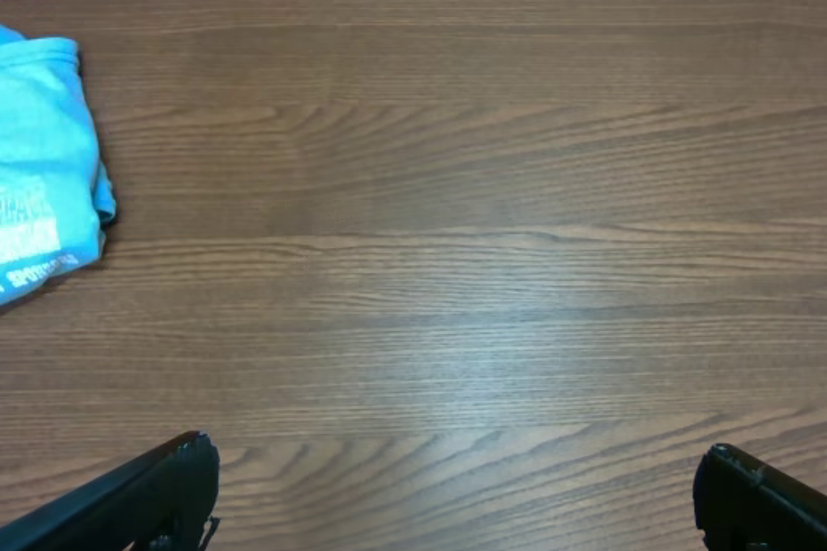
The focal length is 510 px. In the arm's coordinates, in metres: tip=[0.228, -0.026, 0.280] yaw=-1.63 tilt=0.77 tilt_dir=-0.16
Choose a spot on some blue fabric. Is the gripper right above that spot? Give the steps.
Blue fabric: pixel (38, 203)
Where the gripper would land: (418, 447)
Error right in the picture ≈ -0.270 m
Error up in the picture ≈ 0.157 m
Picture right, in the arm's axes = (cos(yaw), sin(yaw)) = (cos(-1.63), sin(-1.63)) = (-0.059, -0.998)
Picture up, in the arm's axes = (-sin(yaw), cos(yaw)) = (0.998, -0.059)
Move = error right * picture right + error up * picture up = -0.270 * (-0.059, -0.998) + 0.157 * (0.998, -0.059) = (0.173, 0.260) m
Target = tip + move = (0.228, -0.026) + (0.173, 0.260) = (0.401, 0.234) m
Length of the move = sqrt(0.173^2 + 0.260^2) = 0.312 m
Lined up (within 0.02 m)? 0.312 >= 0.02, so no
